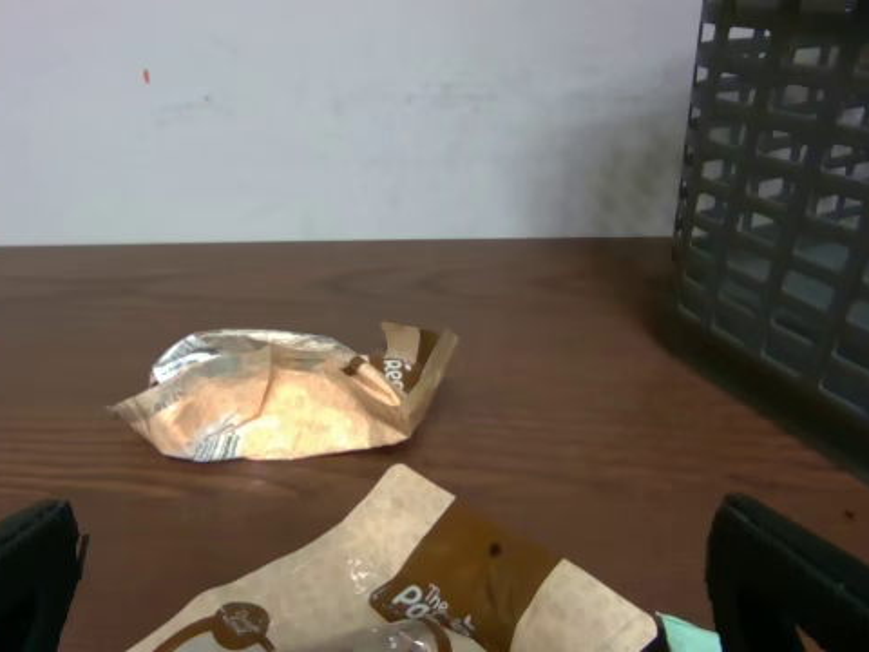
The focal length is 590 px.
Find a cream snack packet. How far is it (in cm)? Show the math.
Pixel: (263, 395)
Endpoints: (123, 400), (436, 386)
Size in pixels = sqrt((436 - 123)^2 + (400 - 386)^2) = 313 px
Actual size: about 17.5 cm
Depth = focal length * actual size / size in pixels = 590 * 17.5 / 313 = 33.0 cm
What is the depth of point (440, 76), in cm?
53.8
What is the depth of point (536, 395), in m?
0.392
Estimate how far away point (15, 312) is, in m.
0.499
